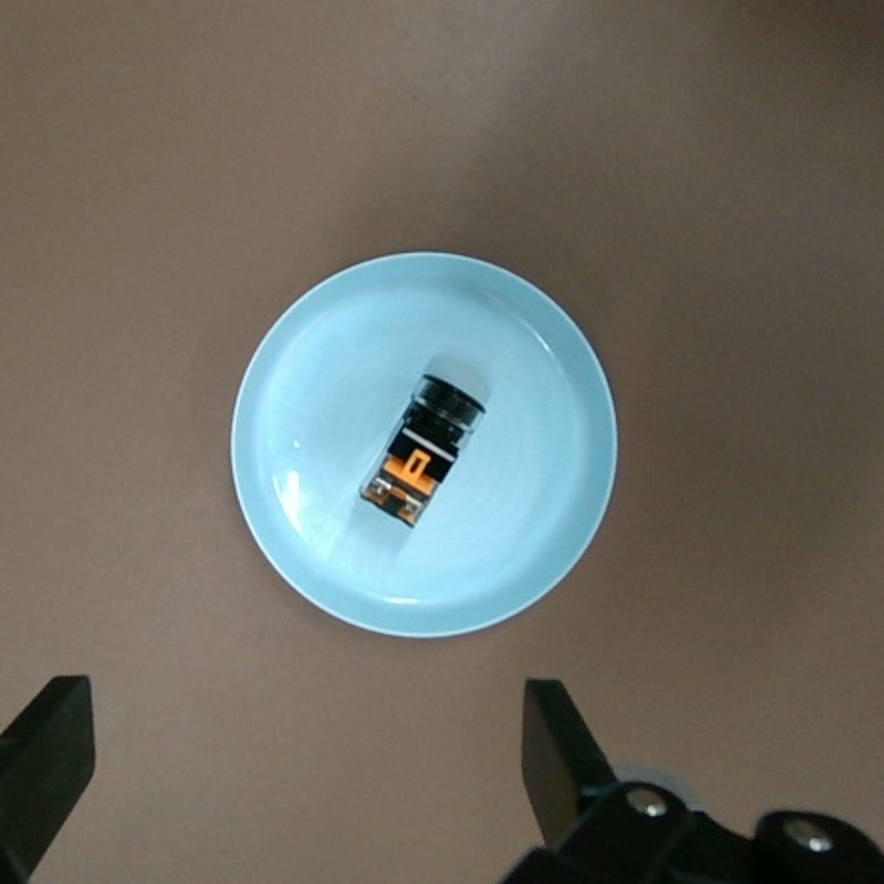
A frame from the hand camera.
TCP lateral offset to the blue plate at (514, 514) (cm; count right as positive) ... +9.0
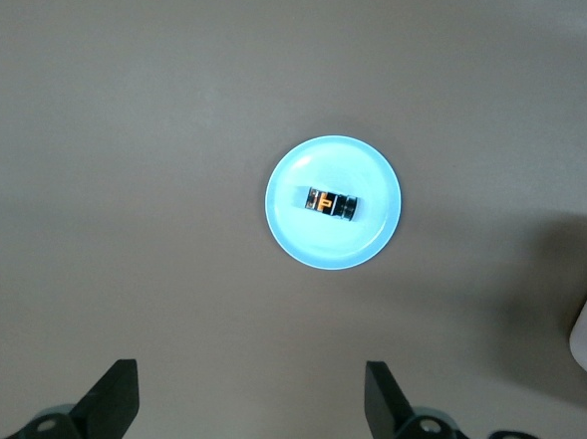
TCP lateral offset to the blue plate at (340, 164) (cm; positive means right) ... +9.8
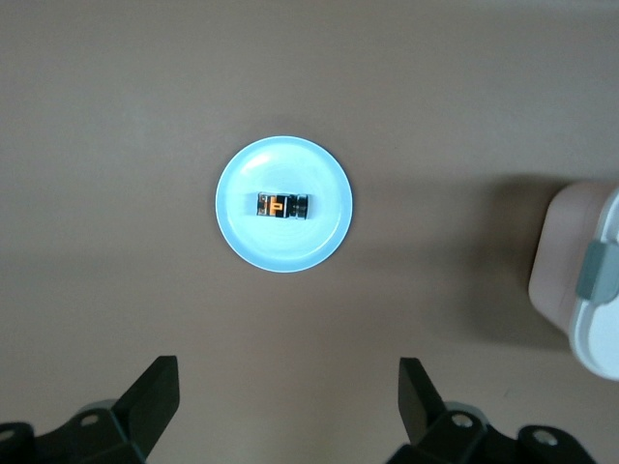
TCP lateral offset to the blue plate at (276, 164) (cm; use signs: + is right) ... -4.0
